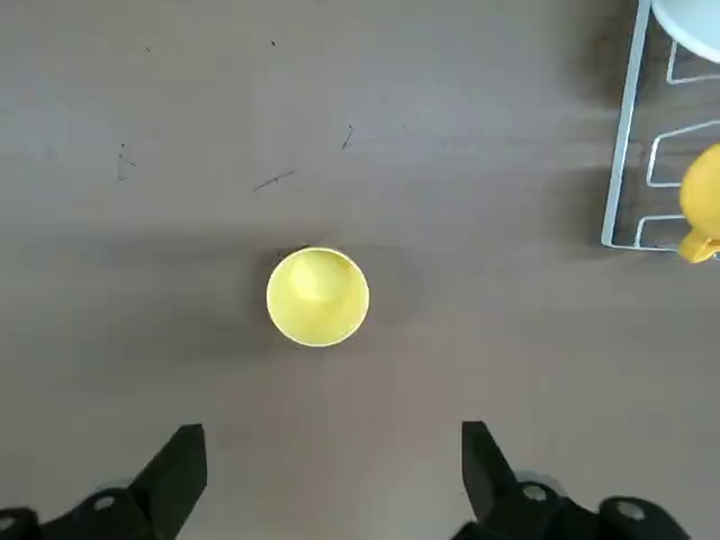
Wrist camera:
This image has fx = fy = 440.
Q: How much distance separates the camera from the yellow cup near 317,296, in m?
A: 0.38
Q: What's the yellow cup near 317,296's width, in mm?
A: 78
